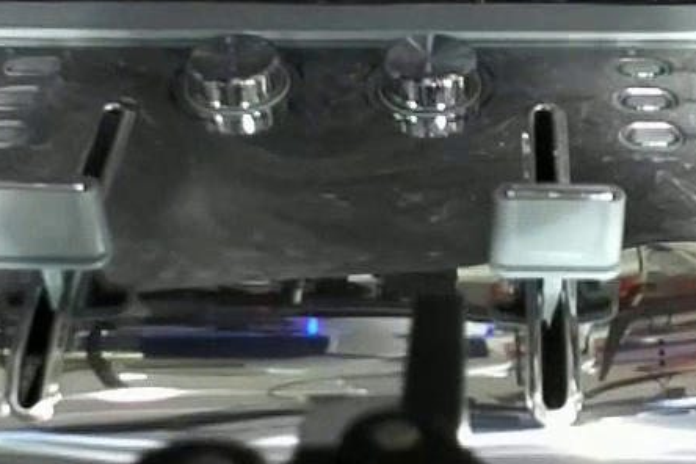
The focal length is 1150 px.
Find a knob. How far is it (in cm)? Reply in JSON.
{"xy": [430, 82], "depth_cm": 32.2}
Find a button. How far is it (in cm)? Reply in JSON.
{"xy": [652, 134], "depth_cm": 32.8}
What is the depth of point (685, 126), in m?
0.33
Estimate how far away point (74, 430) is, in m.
0.27
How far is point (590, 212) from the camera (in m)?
0.26
